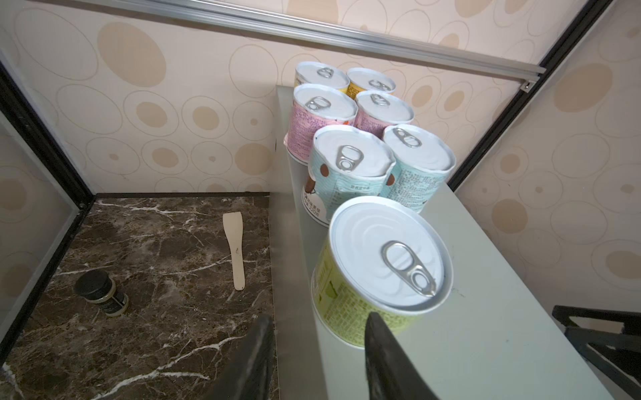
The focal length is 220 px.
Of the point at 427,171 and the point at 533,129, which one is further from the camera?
the point at 533,129

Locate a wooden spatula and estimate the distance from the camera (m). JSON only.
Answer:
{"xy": [234, 249], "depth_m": 0.558}

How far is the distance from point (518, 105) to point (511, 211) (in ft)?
1.005

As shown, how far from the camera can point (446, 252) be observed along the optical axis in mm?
138

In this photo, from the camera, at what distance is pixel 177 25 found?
1.364ft

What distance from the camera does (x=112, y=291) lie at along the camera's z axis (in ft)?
1.261

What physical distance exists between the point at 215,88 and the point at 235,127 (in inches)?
3.78

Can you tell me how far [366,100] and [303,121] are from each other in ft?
0.305

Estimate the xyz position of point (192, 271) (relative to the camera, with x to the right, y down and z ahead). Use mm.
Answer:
(-282, 150, 507)

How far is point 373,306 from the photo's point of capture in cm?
11.2

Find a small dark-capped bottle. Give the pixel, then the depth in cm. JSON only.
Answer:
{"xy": [100, 292], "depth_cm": 36.4}

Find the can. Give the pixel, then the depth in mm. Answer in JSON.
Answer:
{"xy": [381, 270], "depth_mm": 124}

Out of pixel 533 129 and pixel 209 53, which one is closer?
pixel 209 53

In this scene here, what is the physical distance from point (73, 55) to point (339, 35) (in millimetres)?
501

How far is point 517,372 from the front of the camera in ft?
0.524

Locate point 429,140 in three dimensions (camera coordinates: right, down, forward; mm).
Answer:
(120, -60, 240)

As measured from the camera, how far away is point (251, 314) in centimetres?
47.3

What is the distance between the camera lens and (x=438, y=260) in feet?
0.447

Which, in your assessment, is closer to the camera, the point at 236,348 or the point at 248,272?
the point at 236,348

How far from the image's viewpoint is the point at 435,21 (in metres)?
0.494
